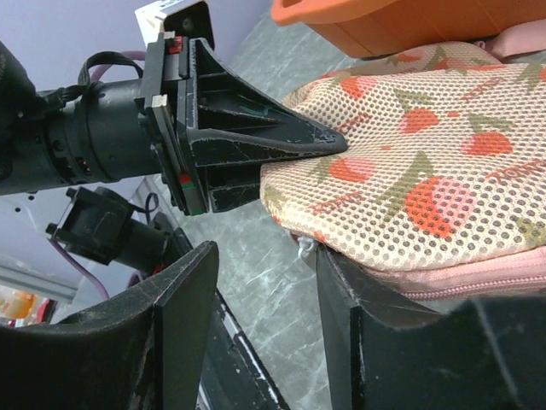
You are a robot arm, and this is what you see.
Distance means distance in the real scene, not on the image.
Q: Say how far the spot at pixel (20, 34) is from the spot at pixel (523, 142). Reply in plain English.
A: The distance is about 0.746 metres.
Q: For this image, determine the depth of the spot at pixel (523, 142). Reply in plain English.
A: 0.141 metres, roughly.
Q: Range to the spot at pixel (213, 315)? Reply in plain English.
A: Close to 0.398 metres.
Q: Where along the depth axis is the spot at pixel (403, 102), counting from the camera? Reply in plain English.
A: Its depth is about 0.190 metres.
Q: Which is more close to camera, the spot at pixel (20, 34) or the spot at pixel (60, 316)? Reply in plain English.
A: The closer one is the spot at pixel (20, 34).
